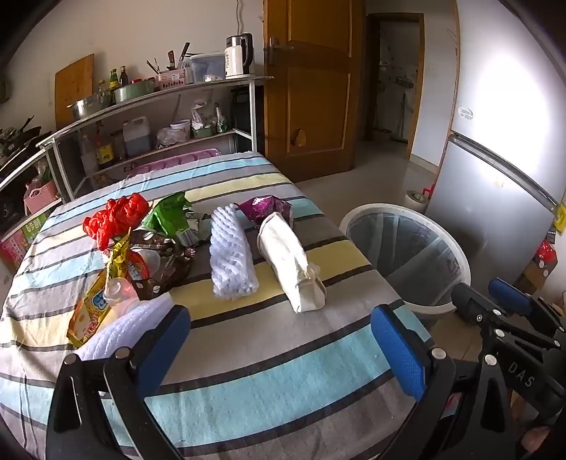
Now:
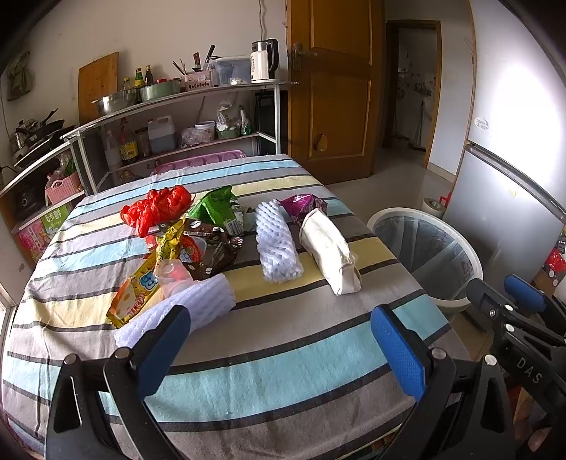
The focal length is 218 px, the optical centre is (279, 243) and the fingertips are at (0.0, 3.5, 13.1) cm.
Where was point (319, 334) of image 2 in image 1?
[275, 359]
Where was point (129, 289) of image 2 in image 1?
[83, 310]
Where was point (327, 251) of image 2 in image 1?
[283, 264]
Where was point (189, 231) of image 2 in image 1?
[142, 243]
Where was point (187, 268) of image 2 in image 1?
[135, 287]
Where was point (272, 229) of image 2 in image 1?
[226, 239]
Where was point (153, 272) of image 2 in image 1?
[104, 291]
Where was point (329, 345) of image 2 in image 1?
[286, 372]
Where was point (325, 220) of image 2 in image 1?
[284, 226]
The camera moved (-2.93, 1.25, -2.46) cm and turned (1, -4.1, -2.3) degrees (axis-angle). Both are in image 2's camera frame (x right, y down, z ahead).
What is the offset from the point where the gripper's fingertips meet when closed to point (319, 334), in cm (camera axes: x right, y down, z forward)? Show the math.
In image 1: (275, 359)
Lens distortion: too large to triangulate
Depth ≈ 16.7 cm
Right of the camera ≈ 3.3 cm
Down from the camera ≈ 7.6 cm
Offset = (right, down, depth) − fingertips = (3.3, 7.6, 16.7) − (0.0, 3.5, 13.1) = (3.3, 4.1, 3.6) cm
Between the fingers? no
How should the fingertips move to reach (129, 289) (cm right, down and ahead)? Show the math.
In image 1: (83, 310)
Lens distortion: too large to triangulate
Depth ≈ 16.4 cm
Right of the camera ≈ -14.0 cm
Down from the camera ≈ 4.3 cm
Offset = (right, down, depth) − fingertips = (-14.0, 4.3, 16.4) − (0.0, 3.5, 13.1) = (-14.0, 0.8, 3.3) cm
Between the fingers? no
